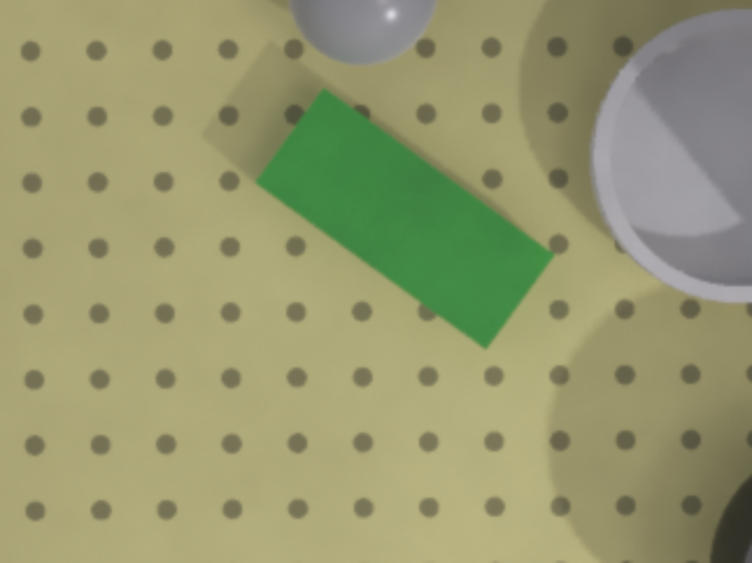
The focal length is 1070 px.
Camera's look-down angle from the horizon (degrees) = 86
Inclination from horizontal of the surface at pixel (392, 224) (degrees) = 0
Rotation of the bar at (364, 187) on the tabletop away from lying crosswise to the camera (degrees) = 36
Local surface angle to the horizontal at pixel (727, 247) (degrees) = 0
